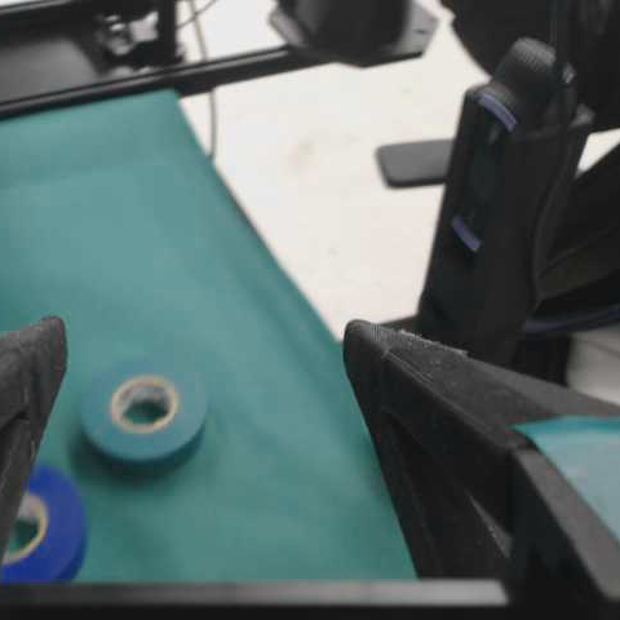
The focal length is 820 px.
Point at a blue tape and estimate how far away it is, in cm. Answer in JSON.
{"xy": [147, 448], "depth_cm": 45.1}
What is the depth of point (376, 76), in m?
2.410
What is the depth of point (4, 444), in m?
0.139
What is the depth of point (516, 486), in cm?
9.4
